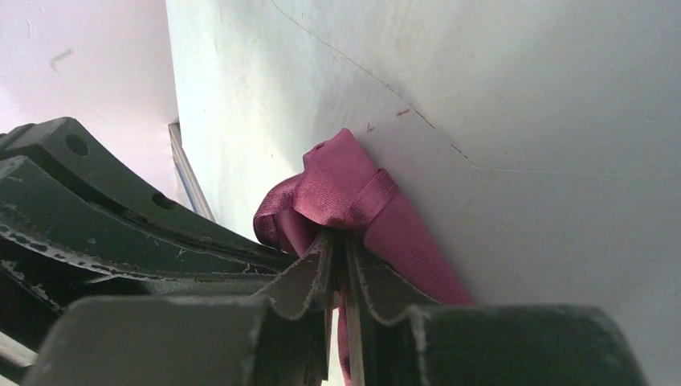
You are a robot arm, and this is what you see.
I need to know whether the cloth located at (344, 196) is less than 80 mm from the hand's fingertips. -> Yes.
